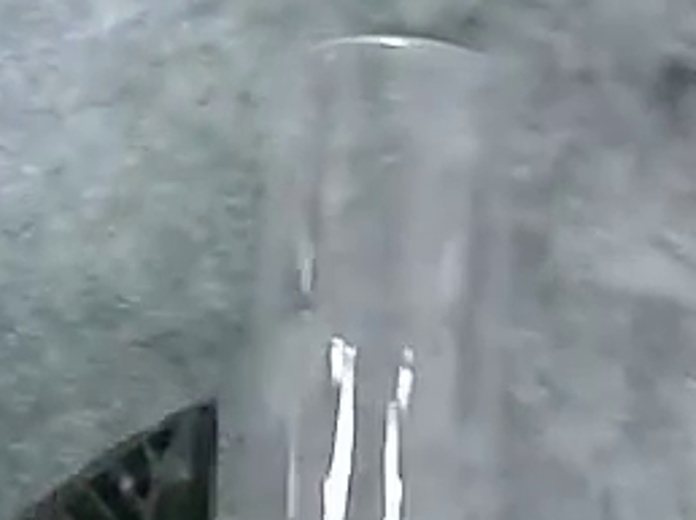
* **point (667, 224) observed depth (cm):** 23.3
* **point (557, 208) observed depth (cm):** 23.5
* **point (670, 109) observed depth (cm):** 23.9
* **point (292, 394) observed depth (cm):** 22.8
